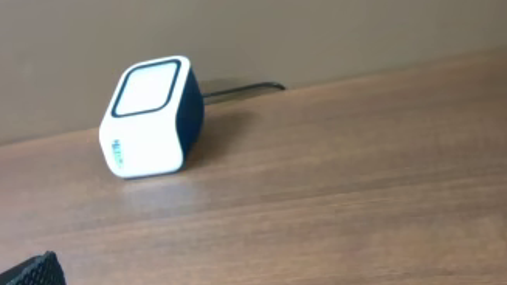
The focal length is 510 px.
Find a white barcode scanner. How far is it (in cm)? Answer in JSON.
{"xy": [152, 120], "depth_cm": 51.1}
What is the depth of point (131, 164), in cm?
52.6
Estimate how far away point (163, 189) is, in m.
0.500
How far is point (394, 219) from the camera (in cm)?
37.9
